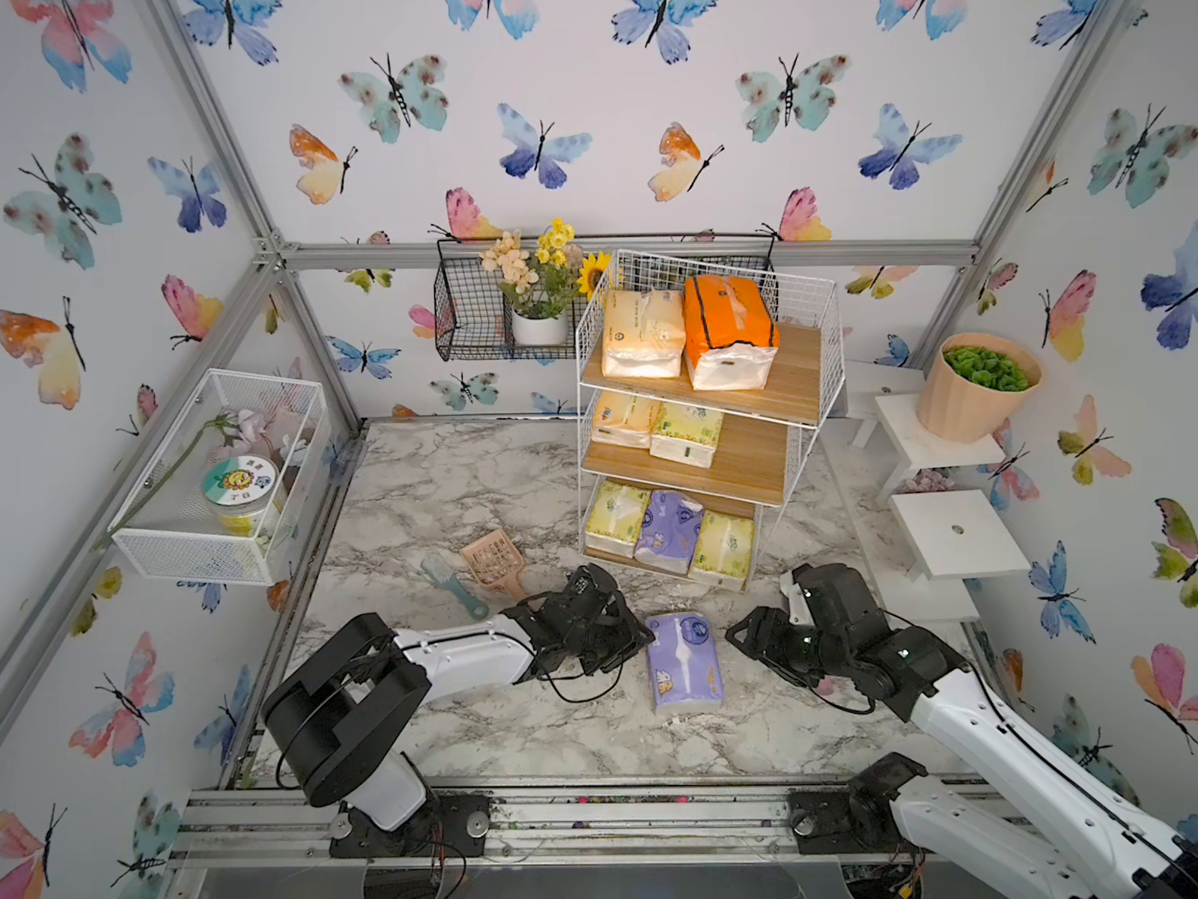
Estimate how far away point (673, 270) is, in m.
0.775
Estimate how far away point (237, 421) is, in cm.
76.7
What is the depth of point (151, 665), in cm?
72.2
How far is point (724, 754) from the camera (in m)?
0.812
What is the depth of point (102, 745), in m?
0.648
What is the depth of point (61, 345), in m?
0.621
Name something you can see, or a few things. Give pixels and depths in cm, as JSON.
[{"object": "yellow green tissue pack", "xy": [679, 433], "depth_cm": 79.8}, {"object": "orange tissue pack", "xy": [730, 337], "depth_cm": 65.3}, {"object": "artificial pink rose stem", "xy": [242, 427], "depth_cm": 76.6}, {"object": "yellow tissue pack", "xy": [725, 545], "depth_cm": 96.6}, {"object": "white pot with flowers", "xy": [547, 273], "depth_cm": 86.7}, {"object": "purple tissue pack bottom", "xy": [669, 535], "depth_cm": 98.3}]
